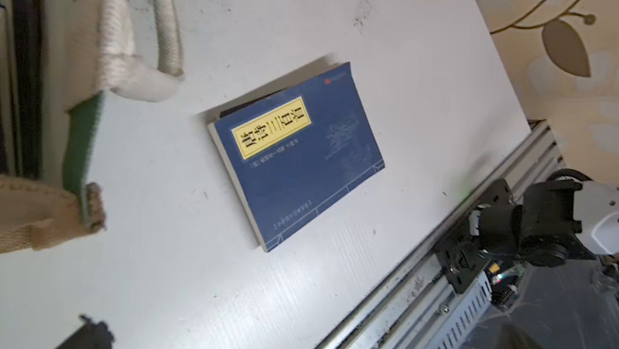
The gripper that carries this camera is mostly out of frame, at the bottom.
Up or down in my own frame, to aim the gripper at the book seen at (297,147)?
You'd move down.
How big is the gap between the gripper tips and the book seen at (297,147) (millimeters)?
It measures 307 millimeters.
